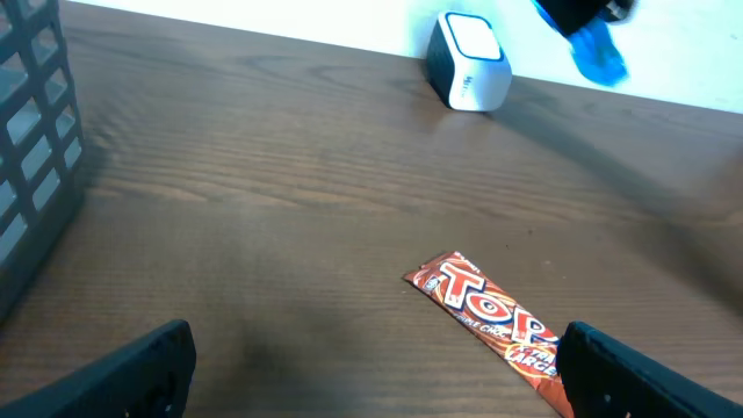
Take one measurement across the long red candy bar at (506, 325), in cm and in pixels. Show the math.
Actual span ≈ 3.6 cm
Edges: (489, 345), (522, 308)
Apparent span = √((522 − 489)² + (345 − 308)²) = 50 px
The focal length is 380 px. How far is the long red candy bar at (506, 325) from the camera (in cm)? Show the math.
Distance from the camera = focal length × actual span ÷ apparent span = 380 × 3.6 ÷ 50 = 27.4 cm
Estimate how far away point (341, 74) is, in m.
0.505
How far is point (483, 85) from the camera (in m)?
0.481
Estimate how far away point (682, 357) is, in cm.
29.4
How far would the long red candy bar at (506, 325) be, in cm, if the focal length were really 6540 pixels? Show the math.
Distance from the camera = focal length × actual span ÷ apparent span = 6540 × 3.6 ÷ 50 = 470.9 cm
